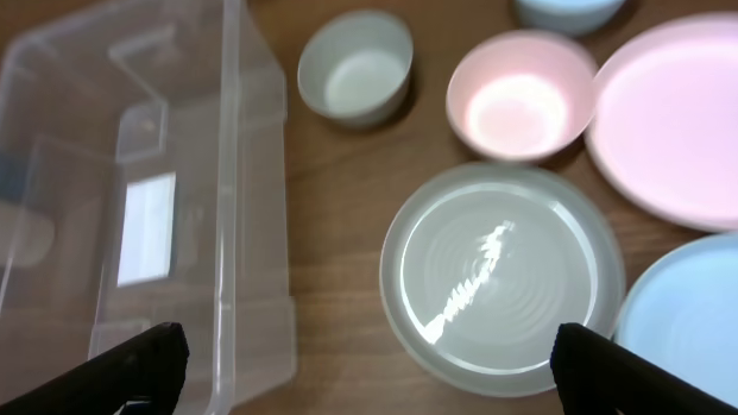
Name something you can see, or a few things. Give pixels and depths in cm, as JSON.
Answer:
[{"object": "pink plate", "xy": [689, 111], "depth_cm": 32.7}, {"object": "grey plate", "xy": [499, 277], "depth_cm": 32.7}, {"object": "light blue plate", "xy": [700, 313], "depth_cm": 28.2}]

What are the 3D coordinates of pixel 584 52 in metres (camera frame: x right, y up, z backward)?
(0.206, 0.148, -0.369)

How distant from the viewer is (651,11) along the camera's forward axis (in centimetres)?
36.4

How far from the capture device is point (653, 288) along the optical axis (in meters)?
0.295

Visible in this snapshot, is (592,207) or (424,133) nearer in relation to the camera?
(592,207)

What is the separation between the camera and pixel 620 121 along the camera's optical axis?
33.9 cm

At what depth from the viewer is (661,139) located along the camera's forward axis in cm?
32.6

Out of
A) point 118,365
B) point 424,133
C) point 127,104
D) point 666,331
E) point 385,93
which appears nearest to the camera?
point 118,365

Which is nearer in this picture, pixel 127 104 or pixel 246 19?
pixel 246 19

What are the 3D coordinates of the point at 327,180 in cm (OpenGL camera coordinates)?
(-4.3, 2.9, -40.2)

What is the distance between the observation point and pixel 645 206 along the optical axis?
31.1 cm

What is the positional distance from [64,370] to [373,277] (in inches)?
12.70

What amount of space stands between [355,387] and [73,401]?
0.298 m

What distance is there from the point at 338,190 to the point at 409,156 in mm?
80

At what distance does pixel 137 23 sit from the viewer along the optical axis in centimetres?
38.6

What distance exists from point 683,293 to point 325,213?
11.93 inches

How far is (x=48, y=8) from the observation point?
0.564 m

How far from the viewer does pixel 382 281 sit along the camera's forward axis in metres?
0.334
